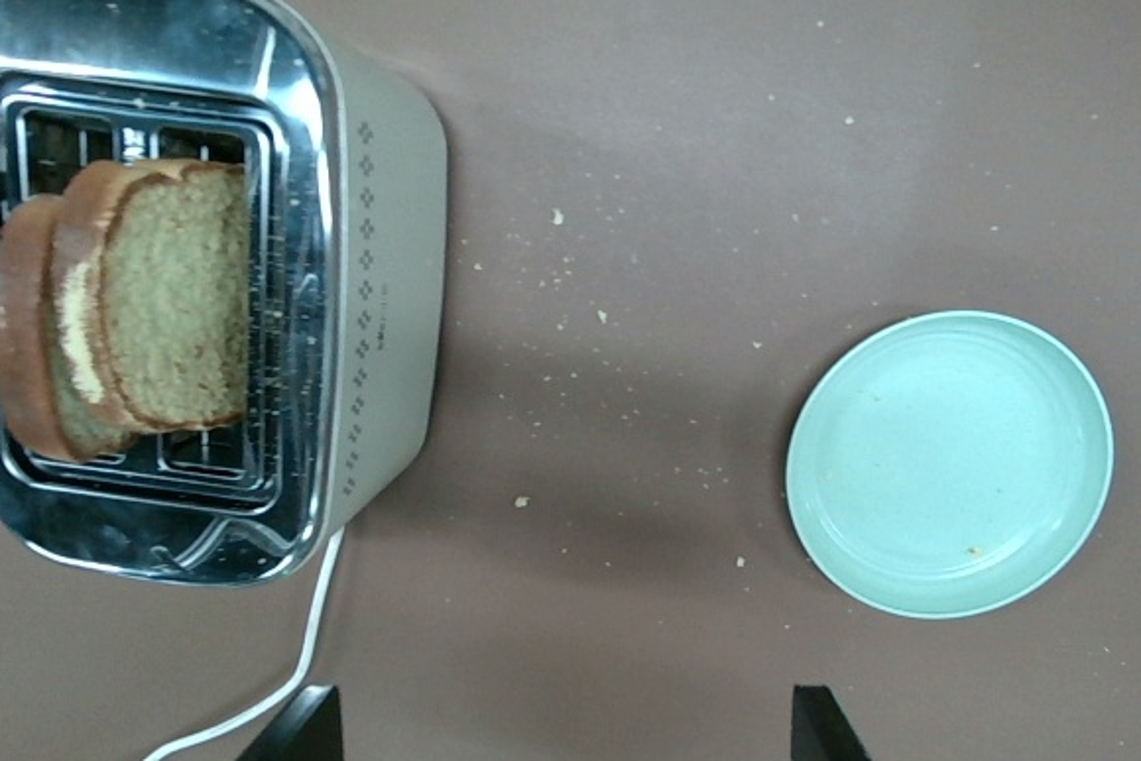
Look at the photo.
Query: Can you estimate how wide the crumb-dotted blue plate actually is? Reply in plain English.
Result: Looks like 8.0 in.
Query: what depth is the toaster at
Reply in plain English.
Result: Around 11.1 in.
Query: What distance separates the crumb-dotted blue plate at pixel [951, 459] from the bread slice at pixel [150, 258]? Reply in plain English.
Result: roughly 17.6 in
